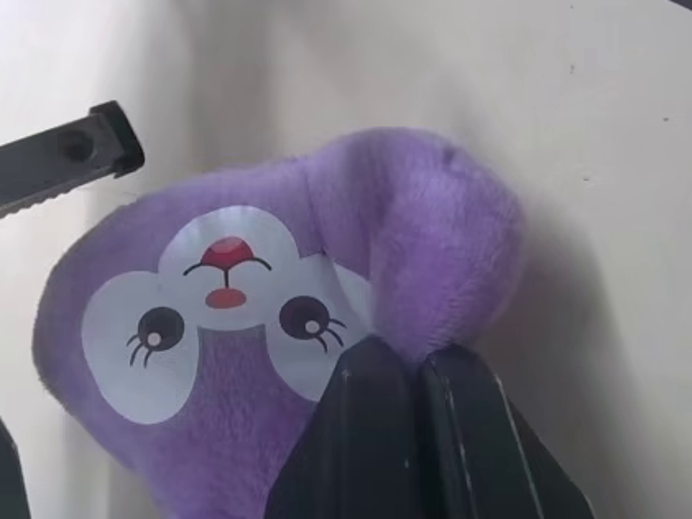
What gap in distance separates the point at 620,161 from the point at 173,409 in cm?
9.9

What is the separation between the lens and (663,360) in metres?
0.110

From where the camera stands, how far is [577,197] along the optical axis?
0.432ft

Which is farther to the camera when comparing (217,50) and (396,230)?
(217,50)

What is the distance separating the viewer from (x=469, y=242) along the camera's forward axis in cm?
9.3

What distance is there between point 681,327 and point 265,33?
17.0cm

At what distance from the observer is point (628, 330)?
4.51 inches

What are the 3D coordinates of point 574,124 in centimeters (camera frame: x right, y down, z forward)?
(4.9, -2.9, 14.2)

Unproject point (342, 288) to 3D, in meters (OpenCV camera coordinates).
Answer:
(-0.001, 0.005, 0.113)

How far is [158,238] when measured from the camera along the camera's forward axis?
0.397 ft

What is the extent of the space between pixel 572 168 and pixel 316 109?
0.086 meters

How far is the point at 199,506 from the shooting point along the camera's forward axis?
0.366 feet

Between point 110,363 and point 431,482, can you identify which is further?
point 110,363

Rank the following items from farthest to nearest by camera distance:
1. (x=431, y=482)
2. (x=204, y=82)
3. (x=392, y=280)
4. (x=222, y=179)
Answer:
(x=204, y=82), (x=222, y=179), (x=392, y=280), (x=431, y=482)

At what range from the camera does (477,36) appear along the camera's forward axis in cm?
17.1

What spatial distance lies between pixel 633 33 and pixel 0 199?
138 millimetres

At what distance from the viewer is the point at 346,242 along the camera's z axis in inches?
4.41

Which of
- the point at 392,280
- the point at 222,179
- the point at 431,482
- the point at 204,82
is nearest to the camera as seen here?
the point at 431,482

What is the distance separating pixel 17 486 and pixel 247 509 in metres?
0.040

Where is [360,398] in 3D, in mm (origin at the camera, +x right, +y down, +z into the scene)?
(2, 16, 72)

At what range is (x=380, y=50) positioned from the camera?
191 millimetres

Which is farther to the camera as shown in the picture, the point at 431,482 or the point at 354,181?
the point at 354,181

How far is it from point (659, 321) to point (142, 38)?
0.776 feet
